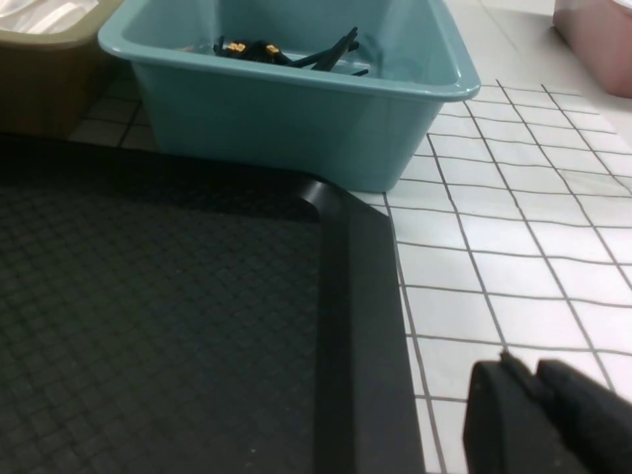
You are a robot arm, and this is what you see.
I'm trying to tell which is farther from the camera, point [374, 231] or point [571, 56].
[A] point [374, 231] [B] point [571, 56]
B

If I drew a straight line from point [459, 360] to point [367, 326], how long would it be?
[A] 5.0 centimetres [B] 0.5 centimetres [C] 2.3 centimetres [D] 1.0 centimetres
A

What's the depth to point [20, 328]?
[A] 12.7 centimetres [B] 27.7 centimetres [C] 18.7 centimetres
B

